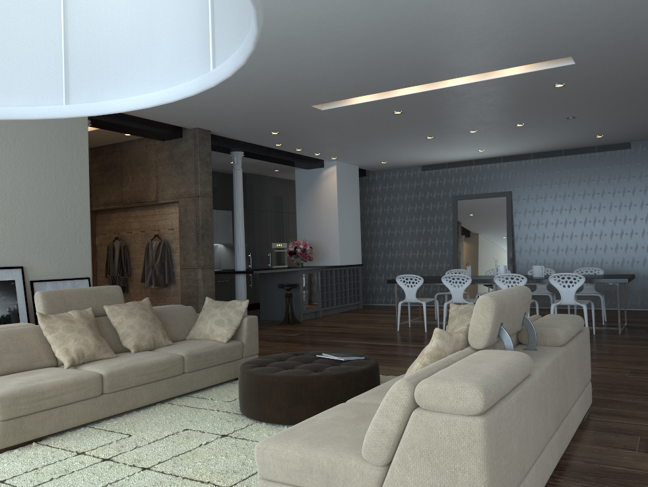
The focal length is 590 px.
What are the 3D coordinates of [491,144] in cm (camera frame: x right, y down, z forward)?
(295, -174, 1026)

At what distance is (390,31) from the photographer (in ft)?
16.0

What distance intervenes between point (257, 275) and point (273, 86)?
7.01 metres

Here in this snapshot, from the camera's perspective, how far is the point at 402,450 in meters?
2.13

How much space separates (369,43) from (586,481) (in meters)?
3.80

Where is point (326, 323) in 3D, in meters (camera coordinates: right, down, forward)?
(0.05, 1.35, 9.87)

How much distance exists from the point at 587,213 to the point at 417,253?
3450 mm

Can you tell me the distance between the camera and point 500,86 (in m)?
6.62

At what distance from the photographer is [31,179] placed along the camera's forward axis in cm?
609

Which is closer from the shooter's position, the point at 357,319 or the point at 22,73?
the point at 22,73

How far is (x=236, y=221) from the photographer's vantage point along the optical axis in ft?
31.5

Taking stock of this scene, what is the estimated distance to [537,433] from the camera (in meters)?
2.61

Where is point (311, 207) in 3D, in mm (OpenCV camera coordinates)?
(-260, -720, 11827)

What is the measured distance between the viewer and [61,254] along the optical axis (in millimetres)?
6349

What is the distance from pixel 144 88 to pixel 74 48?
0.13 m

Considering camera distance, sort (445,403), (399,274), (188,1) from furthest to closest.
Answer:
(399,274) → (445,403) → (188,1)

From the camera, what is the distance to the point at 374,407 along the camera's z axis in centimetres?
291

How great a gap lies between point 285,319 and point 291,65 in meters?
5.20

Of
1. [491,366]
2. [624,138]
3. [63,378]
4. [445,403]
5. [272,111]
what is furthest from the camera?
[624,138]

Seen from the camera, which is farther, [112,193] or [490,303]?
[112,193]

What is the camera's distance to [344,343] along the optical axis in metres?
7.55

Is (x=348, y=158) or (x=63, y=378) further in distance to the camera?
(x=348, y=158)

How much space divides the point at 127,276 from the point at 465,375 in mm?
7732
